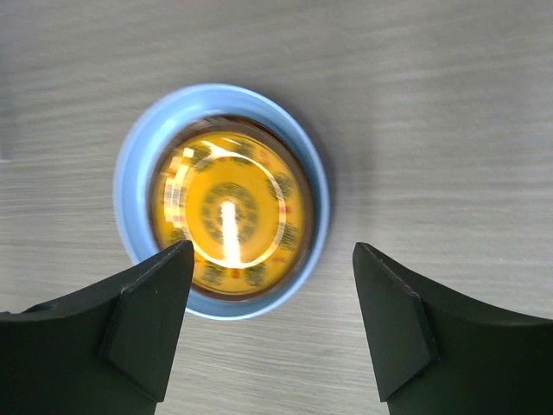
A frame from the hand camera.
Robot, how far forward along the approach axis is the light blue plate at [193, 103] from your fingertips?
Estimated 6.6 inches.

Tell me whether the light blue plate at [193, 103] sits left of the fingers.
yes

